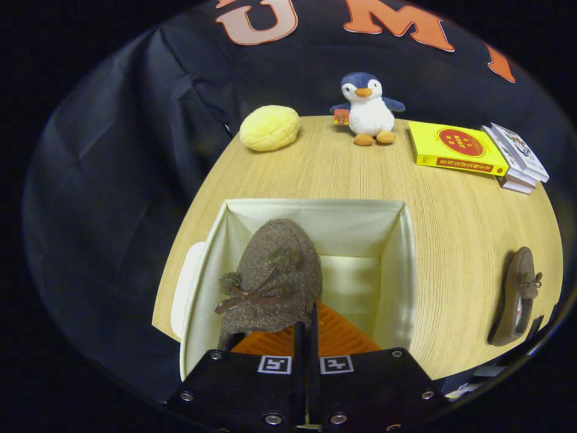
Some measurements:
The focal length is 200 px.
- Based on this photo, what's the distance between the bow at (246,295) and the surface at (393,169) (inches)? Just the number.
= 16.8
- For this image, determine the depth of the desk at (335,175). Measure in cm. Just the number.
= 42.8
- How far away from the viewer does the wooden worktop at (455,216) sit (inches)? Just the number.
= 11.5
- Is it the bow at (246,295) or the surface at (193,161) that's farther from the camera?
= surface at (193,161)
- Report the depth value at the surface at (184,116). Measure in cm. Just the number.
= 67.9
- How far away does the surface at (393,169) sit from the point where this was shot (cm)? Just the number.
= 39.4
